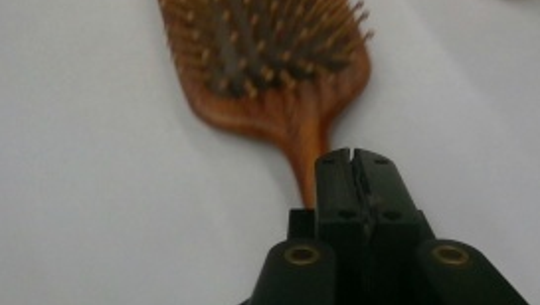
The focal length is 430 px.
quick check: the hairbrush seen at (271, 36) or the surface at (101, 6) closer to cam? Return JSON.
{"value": "hairbrush seen at (271, 36)"}

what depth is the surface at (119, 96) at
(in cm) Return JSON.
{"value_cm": 19.3}

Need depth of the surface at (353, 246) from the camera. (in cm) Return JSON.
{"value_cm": 7.8}

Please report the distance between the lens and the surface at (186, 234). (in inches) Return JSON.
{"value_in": 6.8}

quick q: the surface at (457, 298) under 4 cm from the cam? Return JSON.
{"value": false}

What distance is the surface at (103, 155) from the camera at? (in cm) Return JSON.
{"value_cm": 18.3}

